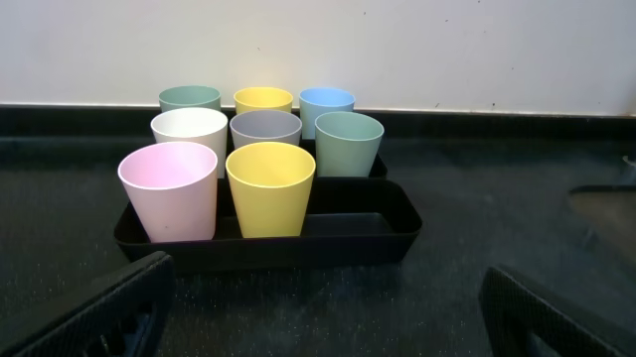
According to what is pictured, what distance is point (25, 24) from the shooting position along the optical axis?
1.399ft

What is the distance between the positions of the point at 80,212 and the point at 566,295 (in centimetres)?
49.5

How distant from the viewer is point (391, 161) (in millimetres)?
495

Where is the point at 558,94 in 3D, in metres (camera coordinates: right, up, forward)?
(0.434, 0.149, 0.558)

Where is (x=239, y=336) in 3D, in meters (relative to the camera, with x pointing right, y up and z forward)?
(-0.053, -0.119, 0.242)

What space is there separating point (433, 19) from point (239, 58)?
28.7 centimetres

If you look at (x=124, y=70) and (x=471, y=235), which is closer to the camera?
(x=471, y=235)

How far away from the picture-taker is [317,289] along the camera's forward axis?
0.929 ft

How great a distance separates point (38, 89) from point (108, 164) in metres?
0.171

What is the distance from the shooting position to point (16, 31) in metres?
0.430

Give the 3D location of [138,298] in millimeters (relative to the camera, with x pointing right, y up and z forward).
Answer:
(-43, -30, 80)

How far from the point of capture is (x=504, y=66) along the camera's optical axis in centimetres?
51.7

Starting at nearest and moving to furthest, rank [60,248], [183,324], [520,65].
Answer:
[183,324]
[60,248]
[520,65]

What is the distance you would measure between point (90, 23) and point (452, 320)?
0.553m

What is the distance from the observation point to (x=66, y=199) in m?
0.370

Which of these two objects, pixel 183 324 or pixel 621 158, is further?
pixel 621 158

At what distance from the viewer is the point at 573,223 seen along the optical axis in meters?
0.389

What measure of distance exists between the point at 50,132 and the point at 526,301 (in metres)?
0.624

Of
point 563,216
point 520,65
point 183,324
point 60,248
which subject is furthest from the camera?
point 520,65

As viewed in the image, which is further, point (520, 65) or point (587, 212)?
point (520, 65)

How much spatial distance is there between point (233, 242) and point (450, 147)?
43.9 cm

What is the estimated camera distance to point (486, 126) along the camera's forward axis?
1.866 ft

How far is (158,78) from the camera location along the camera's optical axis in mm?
477
